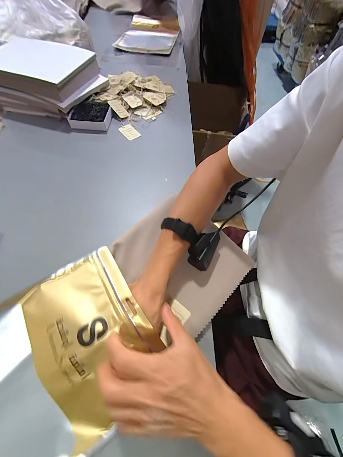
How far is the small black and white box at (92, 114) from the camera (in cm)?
58.5
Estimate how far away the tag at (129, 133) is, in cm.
58.0
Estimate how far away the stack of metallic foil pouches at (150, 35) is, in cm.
92.4
